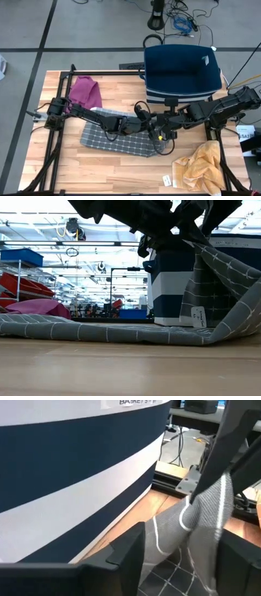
* **axial distance tip to the striped basket at (63,465):** 70 millimetres
* **sideways move to the striped basket at (63,465):** 99 millimetres to the left
